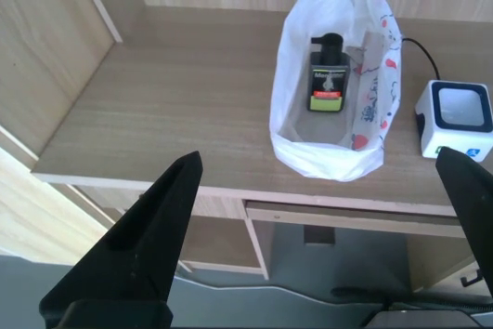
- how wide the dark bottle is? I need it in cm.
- about 5.8 cm
